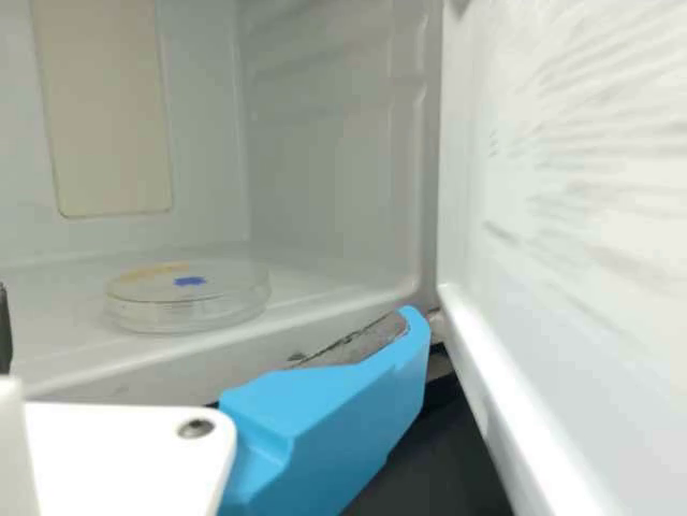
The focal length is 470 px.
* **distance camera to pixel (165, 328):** 0.269 metres
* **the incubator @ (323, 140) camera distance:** 0.399 metres
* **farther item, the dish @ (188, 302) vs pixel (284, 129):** Pixel (284, 129)
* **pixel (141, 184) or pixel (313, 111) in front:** Pixel (313, 111)
